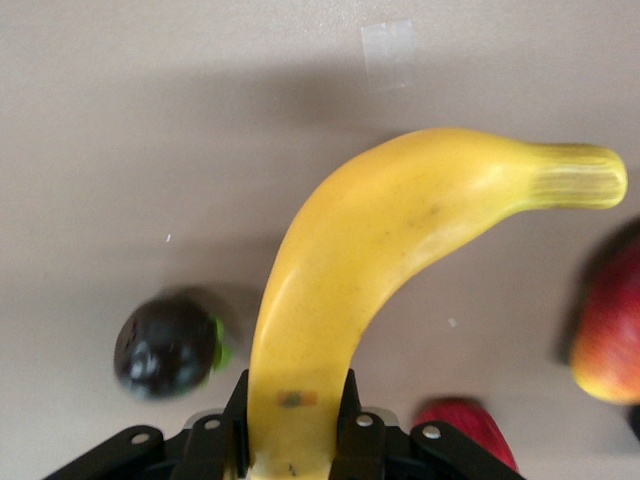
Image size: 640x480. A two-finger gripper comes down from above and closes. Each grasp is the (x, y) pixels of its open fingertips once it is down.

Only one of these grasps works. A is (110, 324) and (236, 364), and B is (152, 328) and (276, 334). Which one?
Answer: A

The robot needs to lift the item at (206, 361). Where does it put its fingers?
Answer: [[109, 314], [237, 368]]

